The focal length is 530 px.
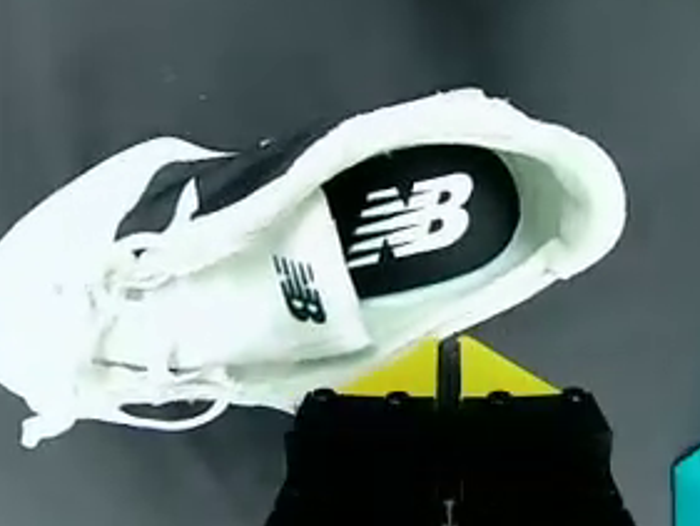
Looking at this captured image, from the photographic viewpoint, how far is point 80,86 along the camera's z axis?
23.0cm

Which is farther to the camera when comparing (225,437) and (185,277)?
(225,437)

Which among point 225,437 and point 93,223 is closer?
point 93,223

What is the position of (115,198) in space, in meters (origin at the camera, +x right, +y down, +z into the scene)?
(-0.099, -0.022, 0.205)

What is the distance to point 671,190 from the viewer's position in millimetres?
268

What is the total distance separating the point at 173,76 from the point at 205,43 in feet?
0.073

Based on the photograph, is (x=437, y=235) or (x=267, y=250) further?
(x=437, y=235)

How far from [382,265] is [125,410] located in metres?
0.171

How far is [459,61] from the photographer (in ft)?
0.792

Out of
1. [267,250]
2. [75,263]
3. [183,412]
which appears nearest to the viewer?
[267,250]

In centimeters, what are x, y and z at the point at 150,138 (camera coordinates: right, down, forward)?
(-9.9, -5.5, 23.9)

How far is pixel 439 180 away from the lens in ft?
0.698

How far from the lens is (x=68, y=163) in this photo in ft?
0.782

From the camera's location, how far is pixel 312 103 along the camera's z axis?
0.241m

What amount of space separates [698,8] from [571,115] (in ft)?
0.403

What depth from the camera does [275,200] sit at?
0.149m

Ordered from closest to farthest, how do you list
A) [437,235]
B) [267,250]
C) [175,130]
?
[267,250]
[437,235]
[175,130]

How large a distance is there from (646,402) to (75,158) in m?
0.366

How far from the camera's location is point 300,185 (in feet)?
0.480

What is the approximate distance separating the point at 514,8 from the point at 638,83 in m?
0.087

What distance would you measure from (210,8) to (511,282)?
0.186 metres

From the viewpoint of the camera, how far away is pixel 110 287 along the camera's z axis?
0.179m

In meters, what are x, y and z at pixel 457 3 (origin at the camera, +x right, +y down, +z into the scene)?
(0.051, -0.129, 0.234)
